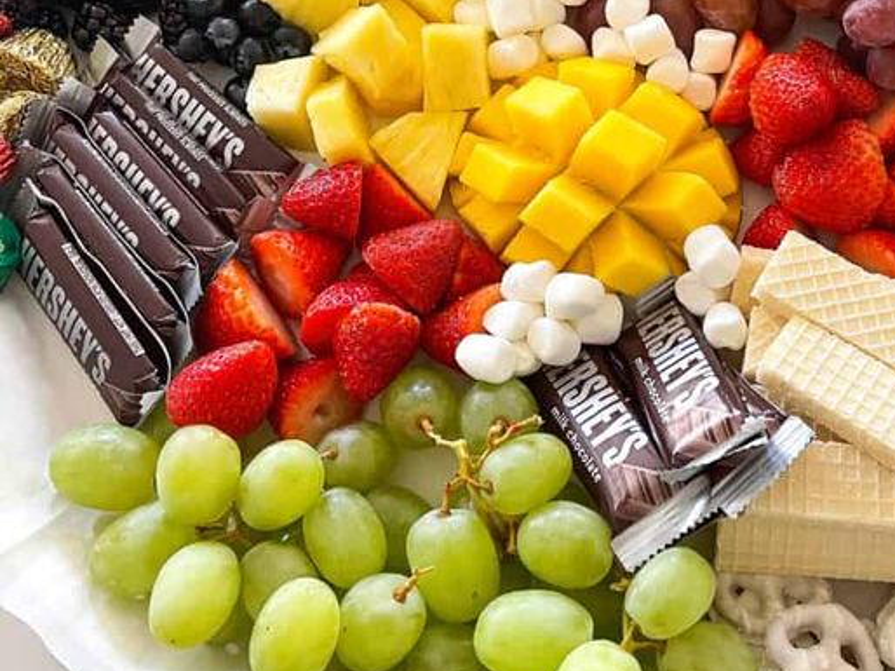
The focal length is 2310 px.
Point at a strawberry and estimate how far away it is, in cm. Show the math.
Position in the image: (834, 178)
Edge pixels: (786, 208), (880, 147)
Size in the image = sqrt((880 - 786)**2 + (208 - 147)**2) = 112 px
Physical size ~ 2.6 cm
Distance = focal length * physical size / size in the image = 2310 * 2.6 / 112 = 53.6 cm
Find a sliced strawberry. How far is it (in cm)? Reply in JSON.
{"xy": [894, 251], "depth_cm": 53.5}
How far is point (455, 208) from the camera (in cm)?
54.9
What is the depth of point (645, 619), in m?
0.474
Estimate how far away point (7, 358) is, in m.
0.525
